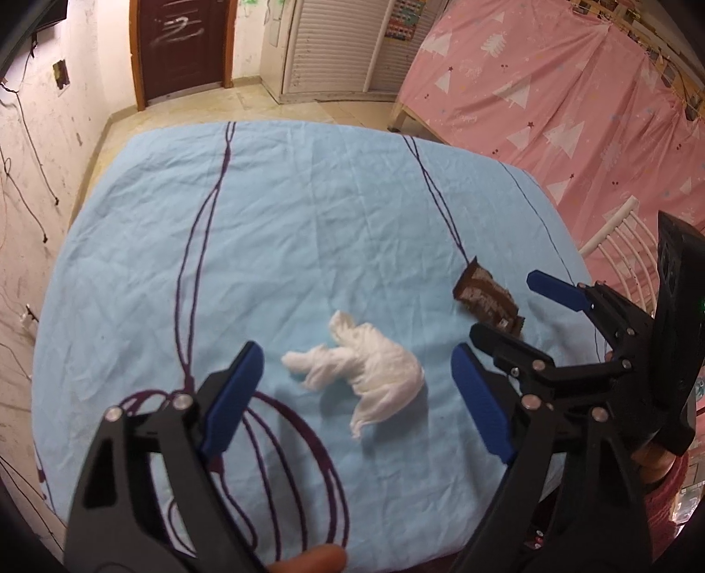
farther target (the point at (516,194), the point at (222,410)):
The point at (516,194).
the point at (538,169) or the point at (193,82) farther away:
The point at (193,82).
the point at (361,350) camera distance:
132 mm.
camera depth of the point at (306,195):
207 mm.
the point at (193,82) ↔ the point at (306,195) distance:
2523 mm.
